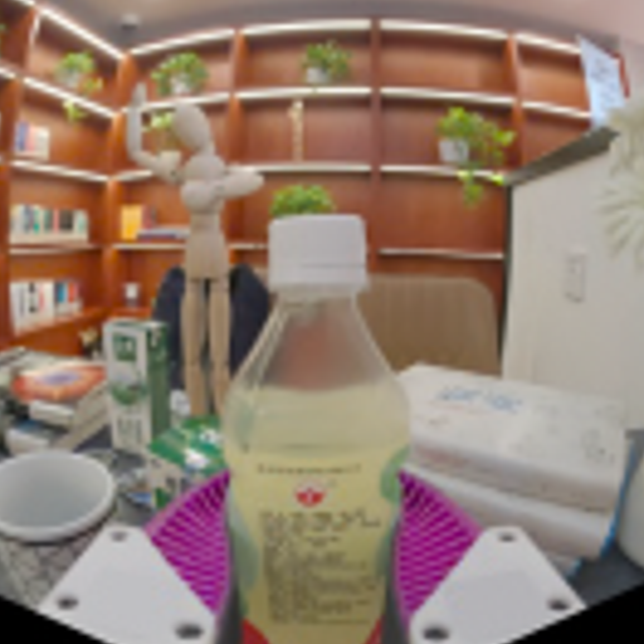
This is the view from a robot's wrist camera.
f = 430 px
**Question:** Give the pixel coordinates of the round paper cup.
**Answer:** column 46, row 504

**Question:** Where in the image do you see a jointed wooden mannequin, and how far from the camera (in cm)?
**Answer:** column 217, row 246, 33.7cm

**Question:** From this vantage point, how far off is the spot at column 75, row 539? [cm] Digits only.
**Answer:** 14.4

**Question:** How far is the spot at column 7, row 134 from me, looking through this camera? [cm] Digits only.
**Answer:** 141.7

